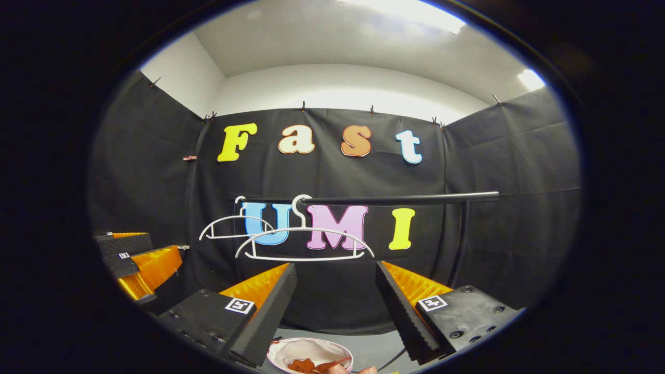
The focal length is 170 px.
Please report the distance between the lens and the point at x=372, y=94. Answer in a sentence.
The depth is 1.391 meters.
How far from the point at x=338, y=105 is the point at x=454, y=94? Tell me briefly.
2.081 meters
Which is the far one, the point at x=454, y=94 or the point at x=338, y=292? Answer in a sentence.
The farther one is the point at x=454, y=94.
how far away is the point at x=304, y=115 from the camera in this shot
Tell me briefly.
Estimated at 1.053 meters.
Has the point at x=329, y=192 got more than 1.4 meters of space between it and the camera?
no
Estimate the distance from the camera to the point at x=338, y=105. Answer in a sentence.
The depth is 1.230 meters.
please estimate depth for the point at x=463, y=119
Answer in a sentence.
I'd say 0.950 meters.
